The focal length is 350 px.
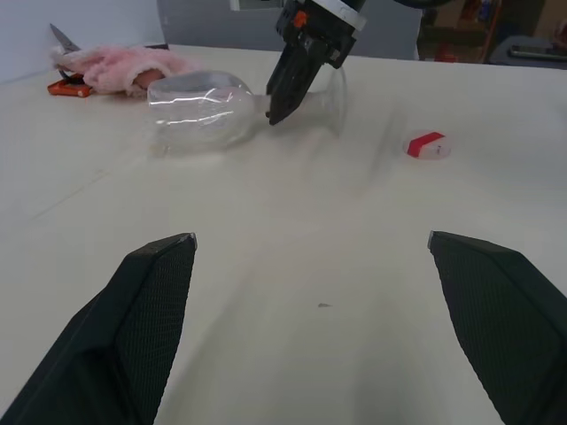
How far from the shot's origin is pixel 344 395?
0.491 ft

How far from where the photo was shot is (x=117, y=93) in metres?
0.506

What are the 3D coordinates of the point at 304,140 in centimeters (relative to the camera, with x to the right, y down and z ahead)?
(1.8, -7.4, 35.2)

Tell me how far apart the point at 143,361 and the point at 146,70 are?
459mm

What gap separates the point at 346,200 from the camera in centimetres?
26.7

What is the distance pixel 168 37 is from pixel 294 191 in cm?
77.7

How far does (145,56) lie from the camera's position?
1.510 ft

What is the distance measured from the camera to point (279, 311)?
0.187m

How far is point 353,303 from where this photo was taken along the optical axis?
18.9cm

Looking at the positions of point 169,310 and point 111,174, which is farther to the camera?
point 111,174

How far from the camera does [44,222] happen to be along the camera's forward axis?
25.9 cm

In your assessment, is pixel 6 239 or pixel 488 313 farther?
pixel 6 239

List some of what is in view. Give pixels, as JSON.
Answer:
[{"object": "clear wine glass", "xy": [199, 110]}]

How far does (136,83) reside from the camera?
459 mm

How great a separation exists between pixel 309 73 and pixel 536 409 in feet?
0.927

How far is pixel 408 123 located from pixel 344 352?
28.7 centimetres

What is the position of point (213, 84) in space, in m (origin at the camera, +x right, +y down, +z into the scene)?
(-0.066, -0.119, 0.321)

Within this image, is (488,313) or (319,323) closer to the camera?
(488,313)
